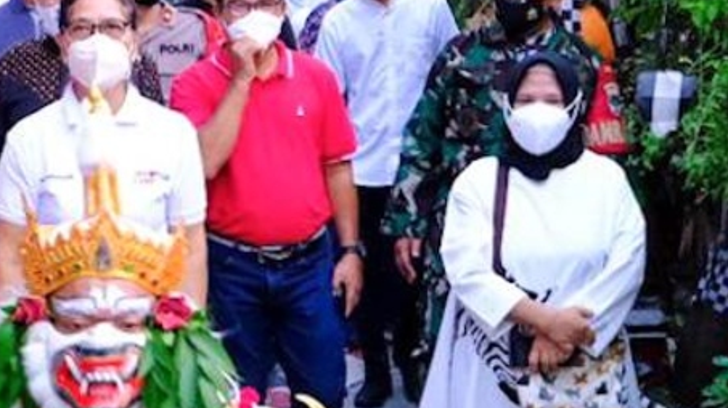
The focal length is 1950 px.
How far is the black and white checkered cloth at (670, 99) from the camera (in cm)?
716.4
